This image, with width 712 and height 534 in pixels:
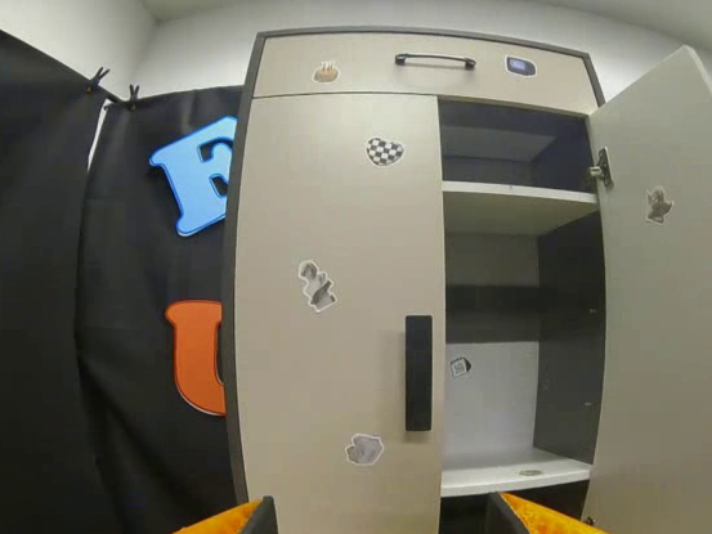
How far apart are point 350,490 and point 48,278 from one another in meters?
0.91

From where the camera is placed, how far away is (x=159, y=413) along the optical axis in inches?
36.30

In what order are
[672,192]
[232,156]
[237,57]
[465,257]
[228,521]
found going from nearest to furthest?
[228,521], [672,192], [232,156], [465,257], [237,57]

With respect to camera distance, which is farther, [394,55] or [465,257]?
[465,257]

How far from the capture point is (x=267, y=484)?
43.4 cm

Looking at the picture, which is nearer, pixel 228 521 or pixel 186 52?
pixel 228 521

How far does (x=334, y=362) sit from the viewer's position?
461mm

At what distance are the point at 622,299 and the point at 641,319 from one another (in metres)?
0.05

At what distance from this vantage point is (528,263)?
750mm

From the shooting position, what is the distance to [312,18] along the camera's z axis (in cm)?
134.6

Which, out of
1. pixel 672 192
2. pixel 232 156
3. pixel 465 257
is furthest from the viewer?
pixel 465 257

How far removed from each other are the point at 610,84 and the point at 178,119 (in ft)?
4.88

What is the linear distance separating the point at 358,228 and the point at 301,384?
0.714 feet

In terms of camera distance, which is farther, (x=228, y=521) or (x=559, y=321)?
(x=559, y=321)

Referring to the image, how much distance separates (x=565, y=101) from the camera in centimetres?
51.9

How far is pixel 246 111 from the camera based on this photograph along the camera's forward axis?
511 millimetres

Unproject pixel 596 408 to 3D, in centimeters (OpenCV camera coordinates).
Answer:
(35.5, 22.7, 49.7)

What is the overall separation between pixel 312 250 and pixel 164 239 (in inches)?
27.48

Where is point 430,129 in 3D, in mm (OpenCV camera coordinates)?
(94, -210, 514)

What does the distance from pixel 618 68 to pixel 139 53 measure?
1903 millimetres

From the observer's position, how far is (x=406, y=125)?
1.684 feet

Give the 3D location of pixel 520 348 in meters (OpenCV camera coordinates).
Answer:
(0.314, 0.170, 0.724)

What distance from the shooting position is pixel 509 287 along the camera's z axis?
74.2cm
